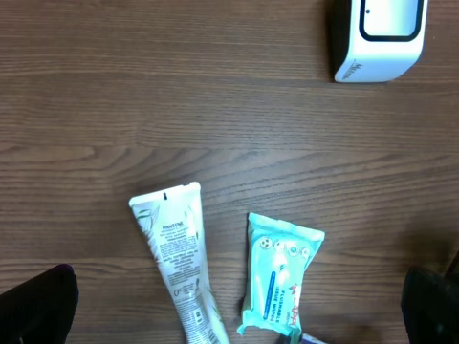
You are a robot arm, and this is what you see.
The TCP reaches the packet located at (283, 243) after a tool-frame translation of 1.9 inches to the right, 5.0 inches down and 7.0 inches forward.
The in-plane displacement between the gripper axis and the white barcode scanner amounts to 6.1 inches to the right and 2.4 inches up.
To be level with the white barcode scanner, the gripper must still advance 11.8 inches.
